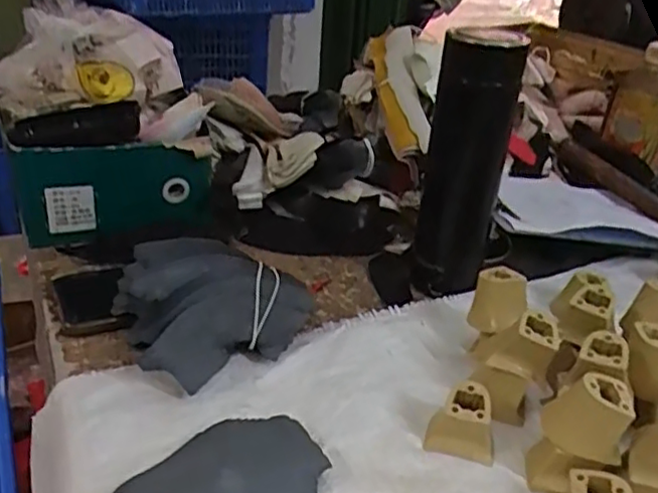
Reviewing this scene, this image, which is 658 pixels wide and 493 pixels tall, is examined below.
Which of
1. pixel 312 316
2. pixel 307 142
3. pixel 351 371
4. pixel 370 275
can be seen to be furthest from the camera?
pixel 307 142

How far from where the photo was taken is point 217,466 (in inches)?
14.89

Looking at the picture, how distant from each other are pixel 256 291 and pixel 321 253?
6.93 inches

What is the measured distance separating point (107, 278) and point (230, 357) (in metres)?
0.178

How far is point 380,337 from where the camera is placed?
527 millimetres

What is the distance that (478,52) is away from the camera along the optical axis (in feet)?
1.663

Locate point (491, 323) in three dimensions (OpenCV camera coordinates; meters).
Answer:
(0.122, 0.058, 0.499)

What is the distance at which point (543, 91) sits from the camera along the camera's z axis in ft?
2.794

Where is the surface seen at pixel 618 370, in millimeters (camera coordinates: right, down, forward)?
(182, 78, 418)

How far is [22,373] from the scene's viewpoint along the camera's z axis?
1031mm

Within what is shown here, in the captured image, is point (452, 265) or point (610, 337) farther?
point (452, 265)

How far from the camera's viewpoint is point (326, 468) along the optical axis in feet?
1.291

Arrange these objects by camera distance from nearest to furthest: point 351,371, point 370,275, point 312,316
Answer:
1. point 351,371
2. point 312,316
3. point 370,275

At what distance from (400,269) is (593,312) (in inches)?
8.21

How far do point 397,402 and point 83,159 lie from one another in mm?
346

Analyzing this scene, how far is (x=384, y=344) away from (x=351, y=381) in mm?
53

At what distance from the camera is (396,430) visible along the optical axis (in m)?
0.443

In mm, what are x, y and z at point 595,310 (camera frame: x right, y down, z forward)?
(192, 46, 478)

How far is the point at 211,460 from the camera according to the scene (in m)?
0.383

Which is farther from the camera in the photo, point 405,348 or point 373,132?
point 373,132

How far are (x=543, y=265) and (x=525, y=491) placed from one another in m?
0.286

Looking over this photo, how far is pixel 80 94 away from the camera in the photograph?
2.267 feet
